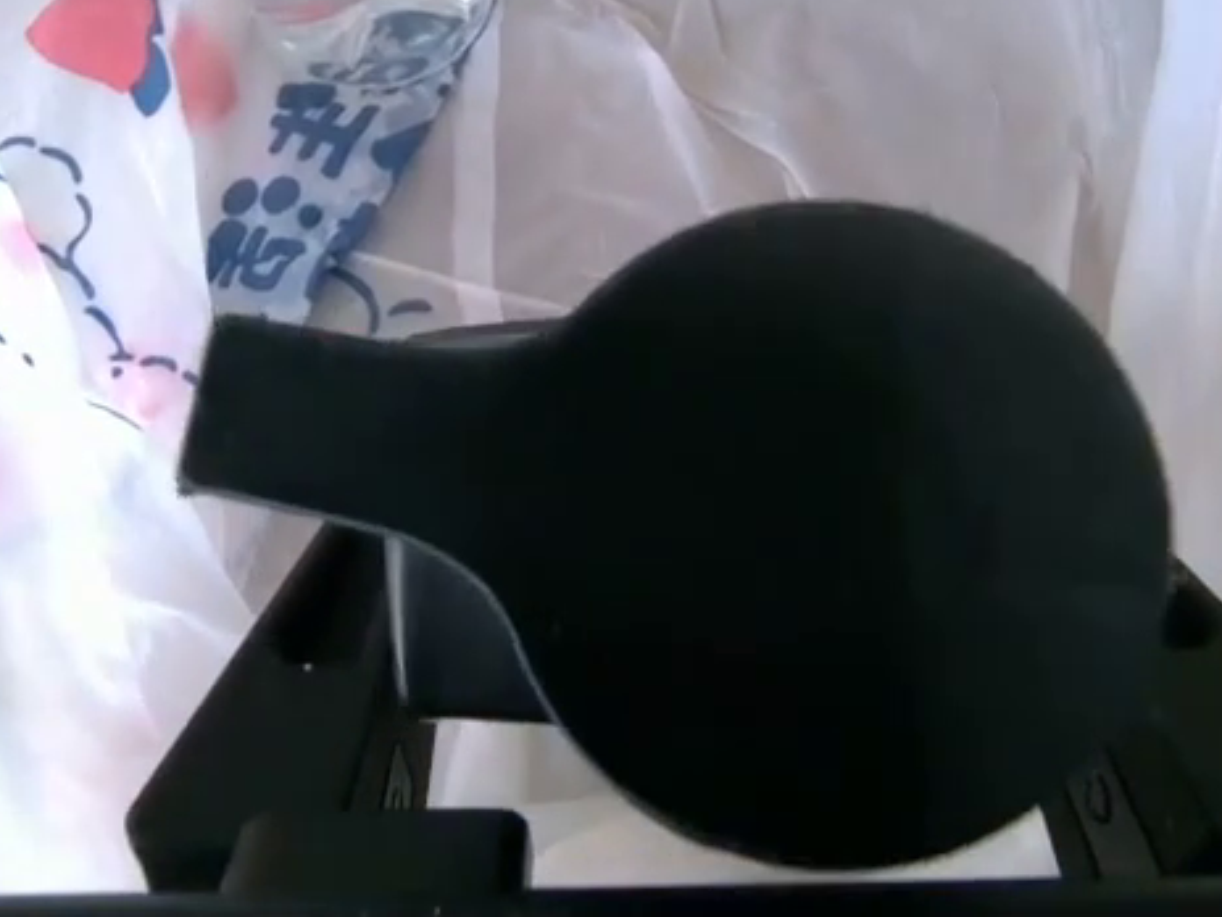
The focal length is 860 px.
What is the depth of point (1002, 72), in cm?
19.6
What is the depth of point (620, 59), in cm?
20.6
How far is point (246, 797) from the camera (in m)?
0.069
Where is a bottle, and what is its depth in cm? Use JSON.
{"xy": [370, 30], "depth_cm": 19.3}
